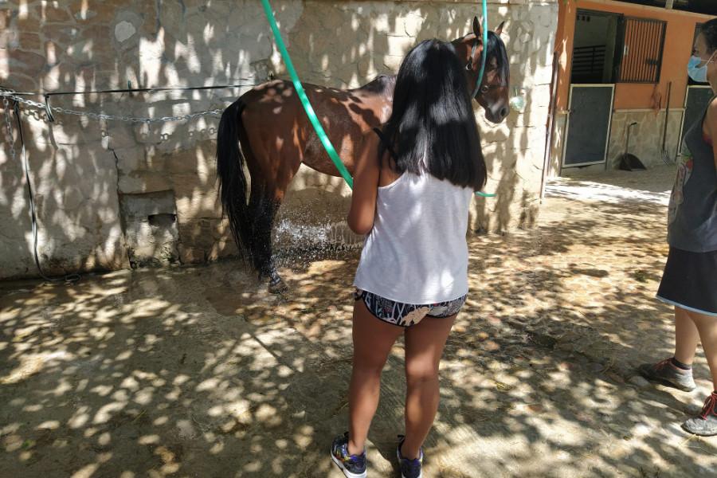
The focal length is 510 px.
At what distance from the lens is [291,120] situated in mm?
3844

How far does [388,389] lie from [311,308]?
48.1 inches

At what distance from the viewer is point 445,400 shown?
270 cm

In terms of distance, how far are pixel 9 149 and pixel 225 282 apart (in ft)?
6.47

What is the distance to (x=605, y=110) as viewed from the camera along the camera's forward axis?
988cm

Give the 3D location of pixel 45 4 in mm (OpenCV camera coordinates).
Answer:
(-2386, -1785, 3893)

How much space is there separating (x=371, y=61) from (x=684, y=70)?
975cm

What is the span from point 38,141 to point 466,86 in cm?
377

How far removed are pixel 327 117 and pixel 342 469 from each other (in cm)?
263

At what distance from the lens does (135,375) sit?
291 centimetres

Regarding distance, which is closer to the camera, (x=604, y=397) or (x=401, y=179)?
(x=401, y=179)

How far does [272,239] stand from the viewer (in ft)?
16.1

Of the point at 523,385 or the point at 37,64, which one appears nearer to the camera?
the point at 523,385

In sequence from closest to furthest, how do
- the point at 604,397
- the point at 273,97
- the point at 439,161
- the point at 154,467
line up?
1. the point at 439,161
2. the point at 154,467
3. the point at 604,397
4. the point at 273,97

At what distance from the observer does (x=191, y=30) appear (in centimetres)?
425

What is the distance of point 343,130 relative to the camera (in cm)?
398

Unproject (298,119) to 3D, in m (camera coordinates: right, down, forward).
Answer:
(-0.46, -0.91, 3.88)

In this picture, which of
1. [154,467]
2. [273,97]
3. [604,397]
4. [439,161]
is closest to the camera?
[439,161]

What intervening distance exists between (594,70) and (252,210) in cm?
992

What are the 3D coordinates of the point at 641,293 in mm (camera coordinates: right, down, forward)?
(2230, 430, 4027)

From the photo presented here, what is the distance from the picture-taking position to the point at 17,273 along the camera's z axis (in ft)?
14.0

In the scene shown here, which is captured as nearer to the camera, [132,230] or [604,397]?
[604,397]

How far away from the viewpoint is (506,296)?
402 centimetres
